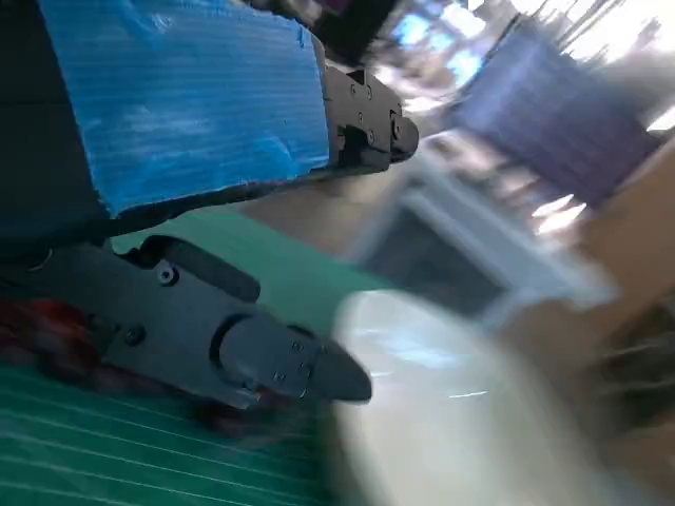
In terms of distance to the camera, between the plate at (x=443, y=401) and the blurred grapes at (x=52, y=343) the larger belongs to the plate.
In terms of distance to the camera, between the surface at (x=231, y=252) and the surface at (x=98, y=407) the larger belongs to the surface at (x=231, y=252).
In terms of distance to the camera, between the surface at (x=498, y=362) and the surface at (x=392, y=465) the larger belongs to the surface at (x=498, y=362).
In terms of distance to the camera, between the surface at (x=437, y=395) and the surface at (x=20, y=310) the larger belongs to the surface at (x=437, y=395).
The estimated depth of the surface at (x=444, y=372) from the camera is 388 millimeters.
A straight line from the surface at (x=498, y=362) to the plate at (x=443, y=401) would be 77 millimeters long.
